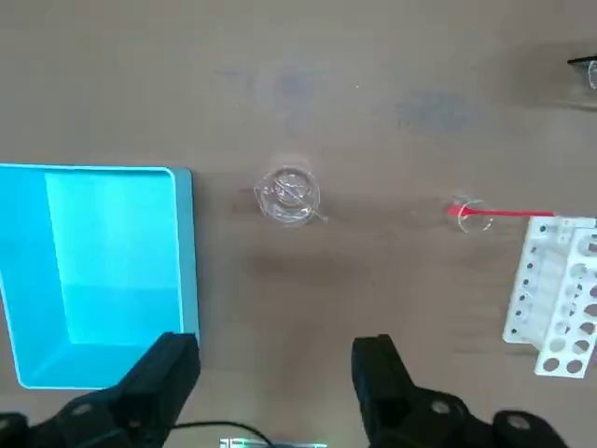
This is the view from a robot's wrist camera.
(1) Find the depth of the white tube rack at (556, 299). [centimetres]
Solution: Approximately 48.9 cm.
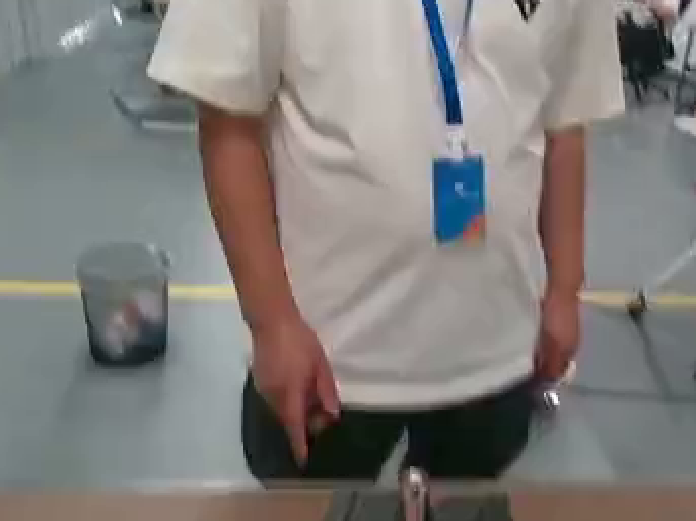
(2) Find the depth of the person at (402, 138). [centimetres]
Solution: Approximately 77.7 cm.
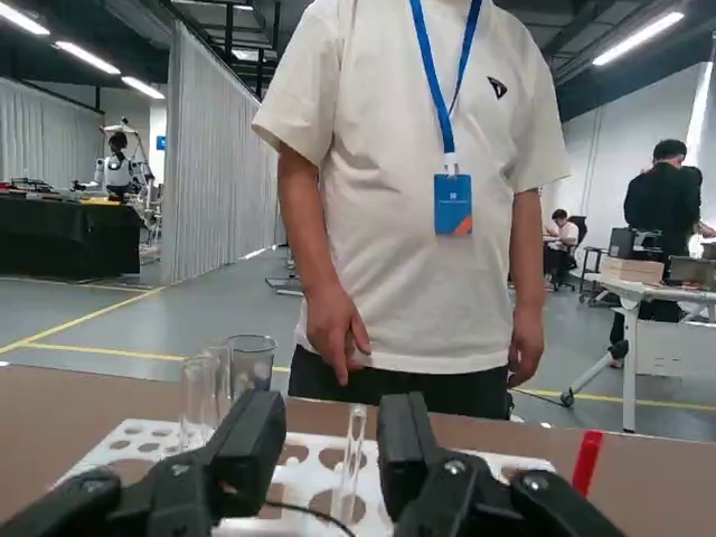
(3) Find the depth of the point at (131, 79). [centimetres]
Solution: Approximately 628.3 cm.
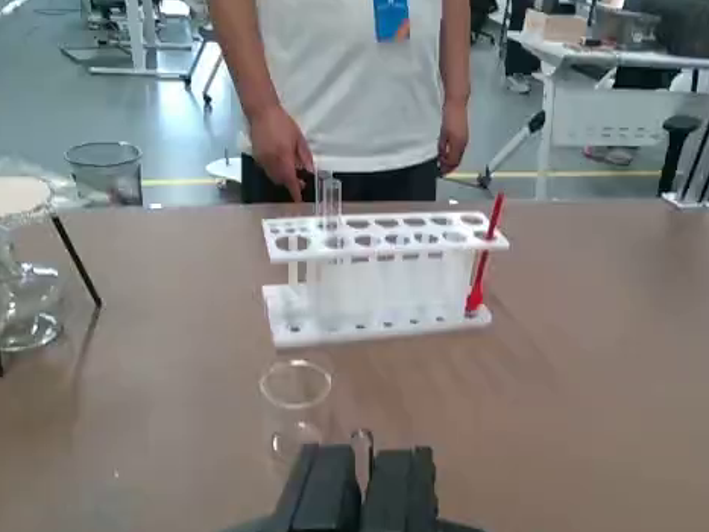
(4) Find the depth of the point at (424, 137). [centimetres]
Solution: Approximately 102.8 cm.
